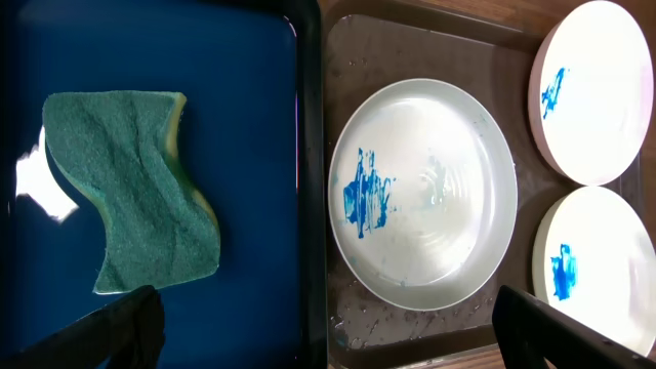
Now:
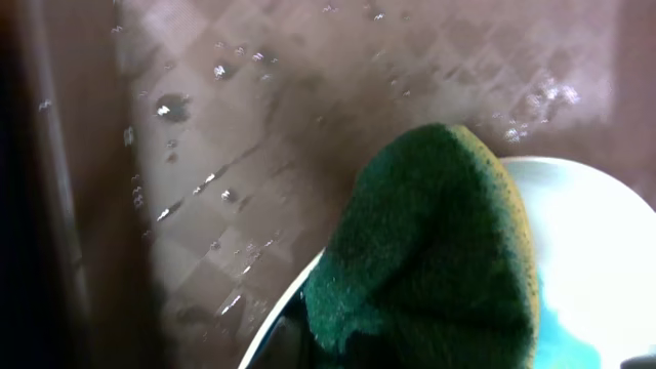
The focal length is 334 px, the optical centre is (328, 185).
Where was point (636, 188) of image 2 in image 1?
[509, 135]
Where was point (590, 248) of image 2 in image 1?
[483, 145]
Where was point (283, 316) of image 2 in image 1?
on the gripper
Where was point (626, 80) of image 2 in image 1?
[502, 88]
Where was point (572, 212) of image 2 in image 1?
[474, 128]
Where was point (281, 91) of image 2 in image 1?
[370, 69]
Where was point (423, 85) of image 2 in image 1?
[418, 75]
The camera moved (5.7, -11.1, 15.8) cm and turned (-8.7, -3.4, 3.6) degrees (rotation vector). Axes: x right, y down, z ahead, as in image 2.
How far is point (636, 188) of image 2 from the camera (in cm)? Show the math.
Match in image 1: (509, 135)
Lens distortion: small
With the camera's turn undone = (509, 135) rotated by (8.7, 3.4, -3.6) degrees = (538, 66)
Disparity in y = 66 - 188 = -122 px
Pixels from centre = 66 - 185 = -119 px
Depth = (focal length * move down - pixels from centre * move ahead) / disparity = (334 * (-11.1) - (-119) * 15.8) / (-122) = (-3707.4 - (-1880.2)) / (-122) = -1827.2 / (-122) = 15.0 cm
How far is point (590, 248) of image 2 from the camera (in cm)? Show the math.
Match in image 1: (483, 145)
Lens distortion: small
With the camera's turn undone = (483, 145) rotated by (8.7, 3.4, -3.6) degrees = (509, 79)
Disparity in y = 79 - 248 = -169 px
Pixels from centre = 79 - 185 = -106 px
Depth = (focal length * move down - pixels from centre * move ahead) / disparity = (334 * (-11.1) - (-106) * 15.8) / (-169) = (-3707.4 - (-1674.8)) / (-169) = -2032.6 / (-169) = 12.0 cm
